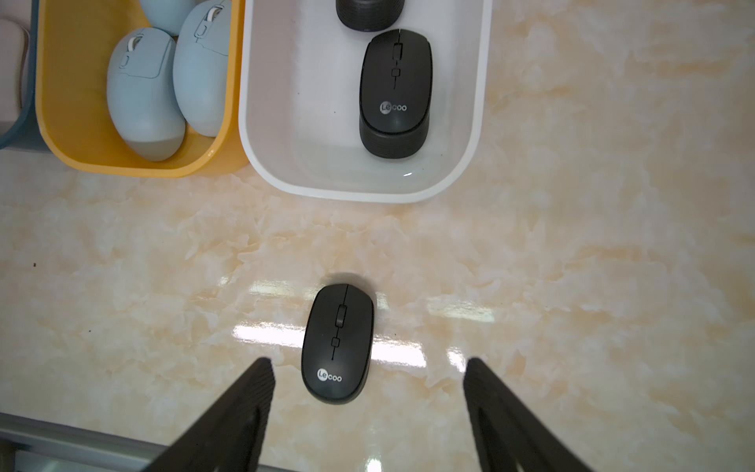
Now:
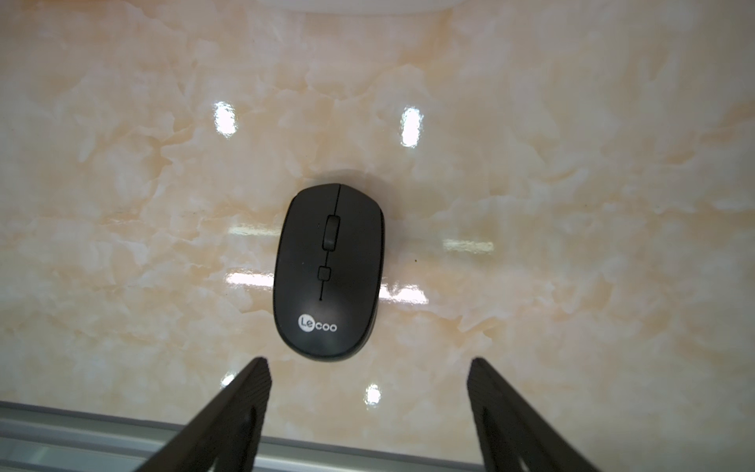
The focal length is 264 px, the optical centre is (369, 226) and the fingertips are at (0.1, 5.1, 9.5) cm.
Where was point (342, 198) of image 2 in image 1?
[349, 294]
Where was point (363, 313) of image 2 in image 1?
[359, 368]
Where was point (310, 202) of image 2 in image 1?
[328, 295]
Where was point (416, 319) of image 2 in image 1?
[396, 376]
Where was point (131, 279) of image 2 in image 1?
[203, 338]
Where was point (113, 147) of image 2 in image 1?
[208, 251]
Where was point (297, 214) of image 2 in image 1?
[320, 302]
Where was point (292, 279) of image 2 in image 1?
[315, 345]
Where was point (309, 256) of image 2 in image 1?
[326, 330]
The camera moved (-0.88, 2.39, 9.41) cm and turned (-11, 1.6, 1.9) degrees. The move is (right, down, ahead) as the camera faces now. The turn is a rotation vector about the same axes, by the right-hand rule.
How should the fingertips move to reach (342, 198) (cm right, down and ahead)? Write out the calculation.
Same point in image 1: (349, 294)
Lens distortion: small, but non-square pixels can throw off triangulation
Estimated depth ≈ 13.8 cm
Right of the camera = (x - centre x) * depth / focal length = (342 - 369) * 13.8 / 264 = -1.4 cm
Down from the camera = (y - centre y) * depth / focal length = (198 - 226) * 13.8 / 264 = -1.5 cm
From the fingertips = (right, down, depth) - fingertips = (-1.4, -1.5, 13.8) - (0.1, 5.1, 9.5) = (-1.5, -6.6, 4.3) cm
If I closed now, would that point be between the fingertips? no
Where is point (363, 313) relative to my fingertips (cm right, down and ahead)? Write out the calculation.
Same point in image 1: (359, 368)
Lens distortion: small
With the camera's turn undone = (359, 368) rotated by (11, -1.6, -1.9) degrees = (356, 309)
Shift in x = 356 - 363 = -7 px, too small to triangulate
Estimated depth ≈ 13.5 cm
Right of the camera ≈ -0.3 cm
Down from the camera ≈ 4.1 cm
From the fingertips = (right, down, depth) - fingertips = (-0.3, 4.1, 13.5) - (0.1, 5.1, 9.5) = (-0.4, -1.0, 4.0) cm
If I closed now, would that point be between the fingertips? no
